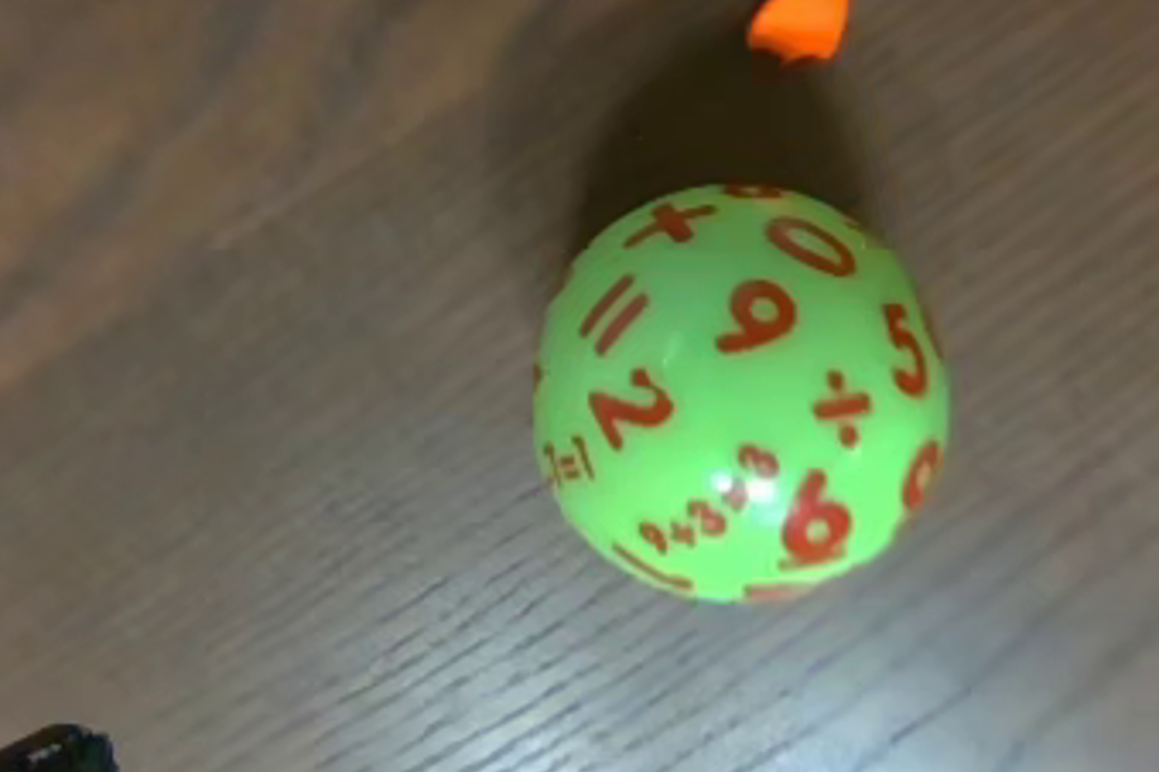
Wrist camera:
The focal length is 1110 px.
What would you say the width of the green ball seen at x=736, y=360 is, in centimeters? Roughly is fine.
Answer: 6 centimeters
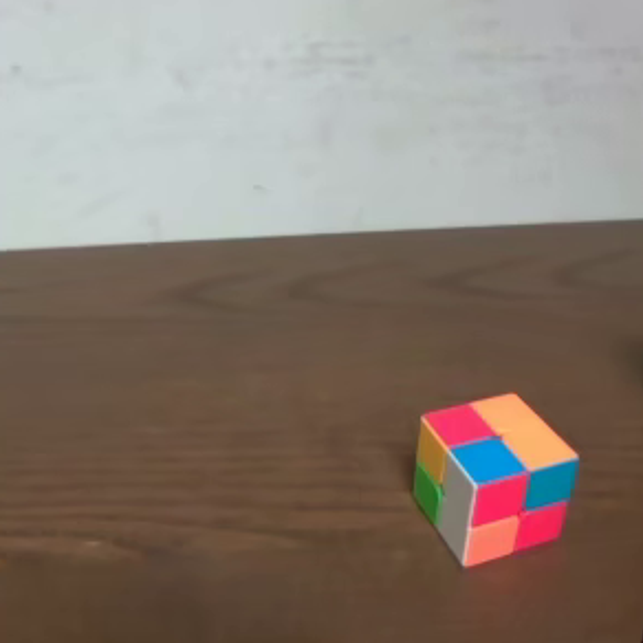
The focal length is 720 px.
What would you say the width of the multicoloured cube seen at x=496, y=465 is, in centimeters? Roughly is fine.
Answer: 7 centimeters
